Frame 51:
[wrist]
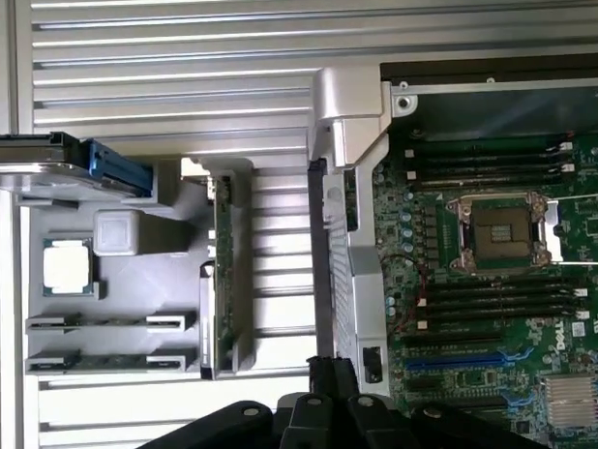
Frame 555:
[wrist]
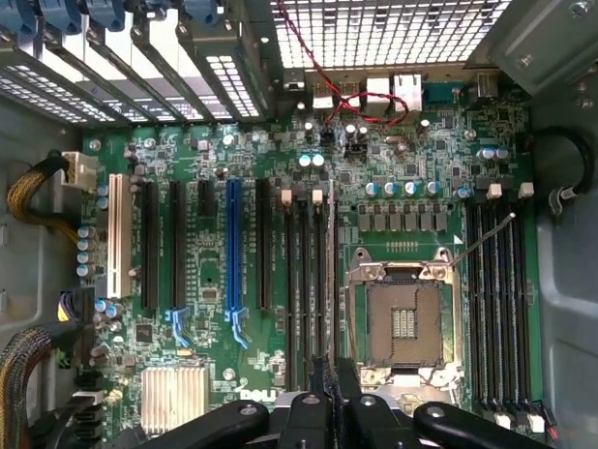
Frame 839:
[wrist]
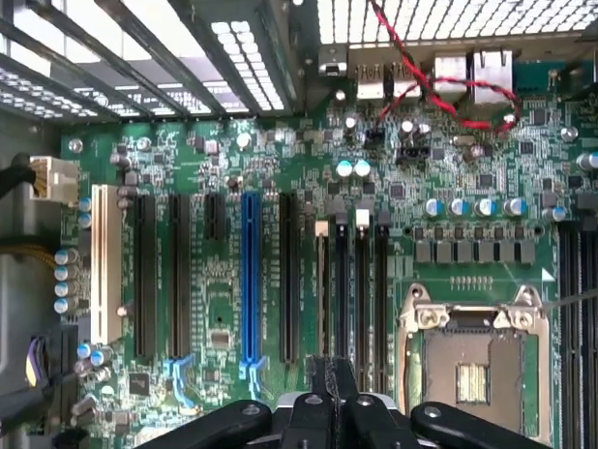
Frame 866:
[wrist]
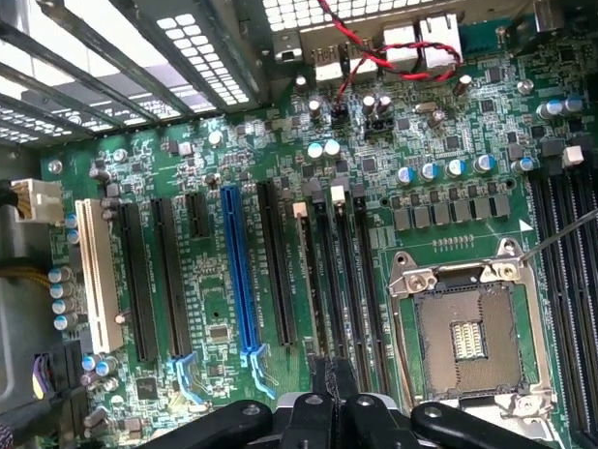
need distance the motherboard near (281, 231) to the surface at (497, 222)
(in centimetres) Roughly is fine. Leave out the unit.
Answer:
12
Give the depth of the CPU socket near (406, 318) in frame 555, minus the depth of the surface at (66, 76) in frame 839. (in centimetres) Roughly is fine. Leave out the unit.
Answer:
10
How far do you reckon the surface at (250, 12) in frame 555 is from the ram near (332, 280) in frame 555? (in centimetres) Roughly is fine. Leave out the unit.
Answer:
17
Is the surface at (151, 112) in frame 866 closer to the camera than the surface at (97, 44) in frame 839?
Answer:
no
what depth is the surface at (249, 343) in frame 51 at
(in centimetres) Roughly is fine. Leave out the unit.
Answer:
37
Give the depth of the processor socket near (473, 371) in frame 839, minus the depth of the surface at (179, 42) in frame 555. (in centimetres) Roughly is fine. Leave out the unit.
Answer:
3
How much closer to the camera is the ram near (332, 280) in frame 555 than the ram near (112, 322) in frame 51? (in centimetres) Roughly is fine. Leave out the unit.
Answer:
10
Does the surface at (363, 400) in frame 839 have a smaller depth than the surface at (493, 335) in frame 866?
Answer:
yes
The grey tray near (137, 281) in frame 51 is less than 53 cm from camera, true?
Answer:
yes
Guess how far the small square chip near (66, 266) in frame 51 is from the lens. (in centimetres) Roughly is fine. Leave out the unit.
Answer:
36
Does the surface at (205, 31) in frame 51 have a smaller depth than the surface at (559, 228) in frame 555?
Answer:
no
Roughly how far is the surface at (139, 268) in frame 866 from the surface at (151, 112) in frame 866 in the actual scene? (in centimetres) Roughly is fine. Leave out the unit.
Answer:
9
